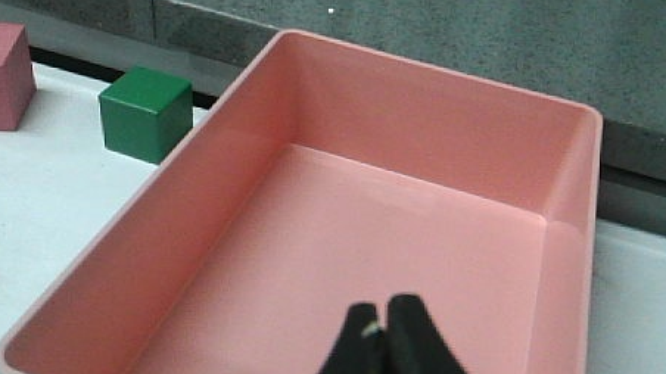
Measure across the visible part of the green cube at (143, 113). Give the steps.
True size ≈ 6.7 cm
Edge pixels: (132, 155), (156, 70)
Size in the image = √((156 - 132)² + (155 - 70)²) = 88 px
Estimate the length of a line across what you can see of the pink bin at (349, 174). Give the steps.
True size ≈ 25.1 cm
Edge pixels: (71, 265), (588, 300)
Size in the image = √((588 - 71)² + (300 - 265)²) = 518 px
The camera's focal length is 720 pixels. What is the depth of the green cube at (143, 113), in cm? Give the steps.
Distance = focal length × true size / size in the image = 720 × 6.7 / 88 = 54.8 cm
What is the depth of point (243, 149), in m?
0.498
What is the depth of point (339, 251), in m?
0.498
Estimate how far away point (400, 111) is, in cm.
54.1
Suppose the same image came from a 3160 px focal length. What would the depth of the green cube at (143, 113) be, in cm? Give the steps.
Distance = focal length × true size / size in the image = 3160 × 6.7 / 88 = 240.6 cm
